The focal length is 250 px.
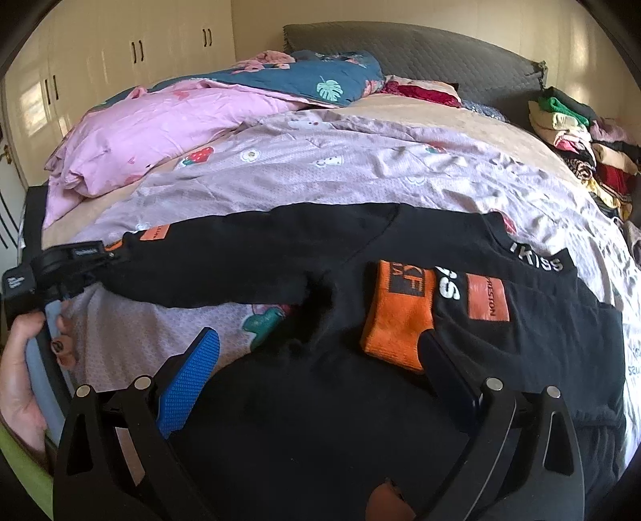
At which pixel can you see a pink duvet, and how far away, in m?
(160,124), 0.441 m

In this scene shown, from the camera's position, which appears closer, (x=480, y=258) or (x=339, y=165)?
(x=480, y=258)

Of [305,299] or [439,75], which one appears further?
[439,75]

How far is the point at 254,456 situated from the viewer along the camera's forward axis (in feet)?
0.341

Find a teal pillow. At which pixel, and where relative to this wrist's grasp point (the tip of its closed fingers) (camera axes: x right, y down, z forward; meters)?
[321, 80], offset (0.009, -0.716, 0.605)

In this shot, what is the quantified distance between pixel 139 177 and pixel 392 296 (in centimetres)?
61.5

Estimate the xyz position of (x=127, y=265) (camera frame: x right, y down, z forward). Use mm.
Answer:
(-221, 2, 221)

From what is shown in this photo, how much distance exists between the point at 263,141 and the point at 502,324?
19.72 inches

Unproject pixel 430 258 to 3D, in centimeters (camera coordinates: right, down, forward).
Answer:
(10.2, -0.4, 20.8)

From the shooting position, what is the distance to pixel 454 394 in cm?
6.7

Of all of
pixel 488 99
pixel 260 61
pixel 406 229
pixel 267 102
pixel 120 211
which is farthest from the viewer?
pixel 488 99

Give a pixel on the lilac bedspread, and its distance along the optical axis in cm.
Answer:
(361, 176), 33.8 cm

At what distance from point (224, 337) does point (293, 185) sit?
21.9cm

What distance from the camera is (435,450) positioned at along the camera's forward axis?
100mm

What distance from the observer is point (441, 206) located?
0.946 feet

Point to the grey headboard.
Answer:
(421,52)

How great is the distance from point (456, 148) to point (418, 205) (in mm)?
302

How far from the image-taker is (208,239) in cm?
24.5

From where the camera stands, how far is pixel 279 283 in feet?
0.600

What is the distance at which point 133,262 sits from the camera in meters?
0.225

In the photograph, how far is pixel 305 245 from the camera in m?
0.218
